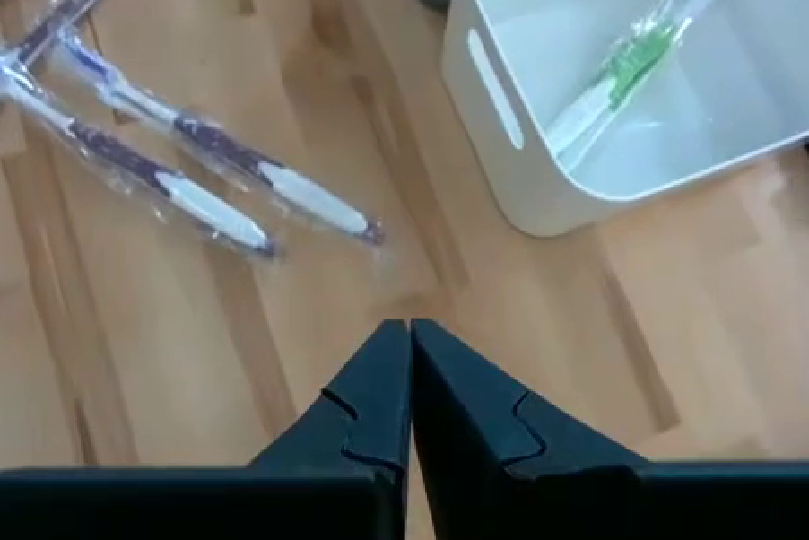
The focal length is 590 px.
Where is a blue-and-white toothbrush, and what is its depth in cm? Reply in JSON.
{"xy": [207, 140], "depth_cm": 29.5}
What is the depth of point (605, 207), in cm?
23.1
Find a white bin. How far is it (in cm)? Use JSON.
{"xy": [772, 76], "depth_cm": 32.6}
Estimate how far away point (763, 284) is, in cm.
30.9
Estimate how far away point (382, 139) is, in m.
0.308
